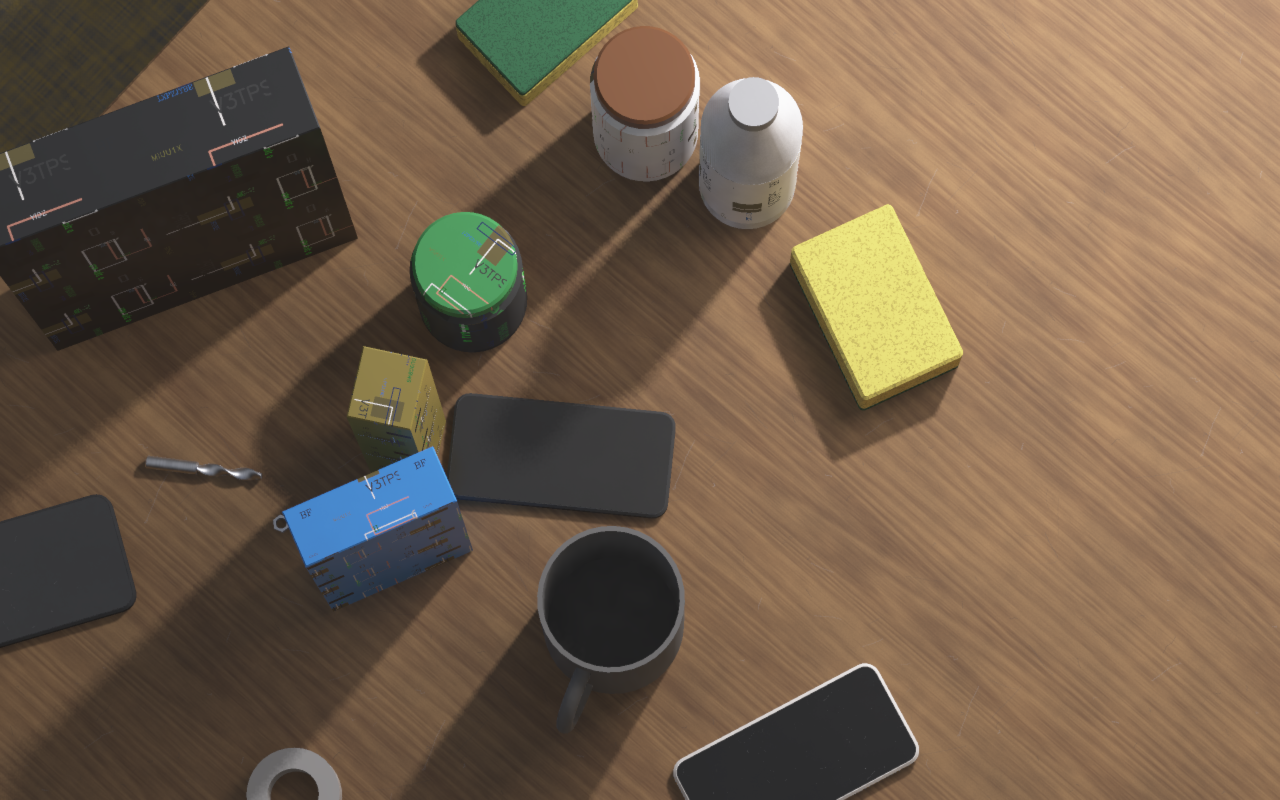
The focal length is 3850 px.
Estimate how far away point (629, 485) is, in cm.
243.0
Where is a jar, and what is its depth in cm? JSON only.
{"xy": [645, 103], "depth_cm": 234.3}
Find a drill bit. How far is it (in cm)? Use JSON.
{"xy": [197, 468], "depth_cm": 243.4}
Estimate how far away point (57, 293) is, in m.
2.327
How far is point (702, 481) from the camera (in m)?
2.439
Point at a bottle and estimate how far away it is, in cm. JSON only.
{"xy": [749, 152], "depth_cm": 231.9}
